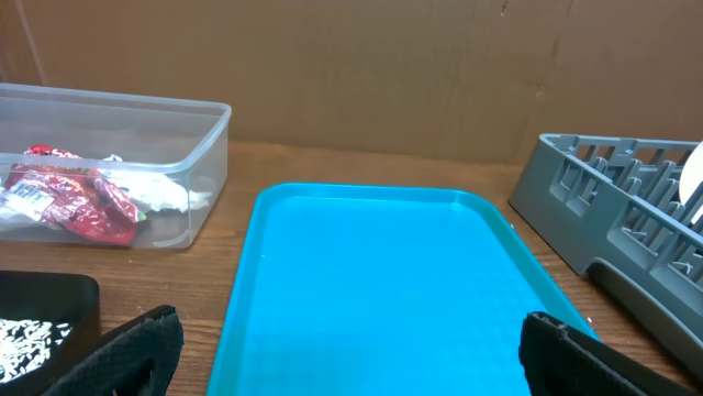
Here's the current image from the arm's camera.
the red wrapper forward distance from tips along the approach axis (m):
0.204
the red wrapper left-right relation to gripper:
left
